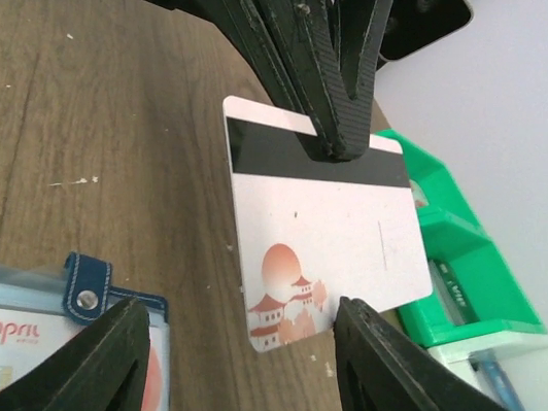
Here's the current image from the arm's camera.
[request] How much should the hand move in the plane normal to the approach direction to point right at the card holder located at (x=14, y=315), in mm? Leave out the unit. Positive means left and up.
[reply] 99, -57
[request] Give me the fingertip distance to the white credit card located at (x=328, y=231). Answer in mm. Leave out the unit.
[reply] 30
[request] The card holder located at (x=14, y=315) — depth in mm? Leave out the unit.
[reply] 174
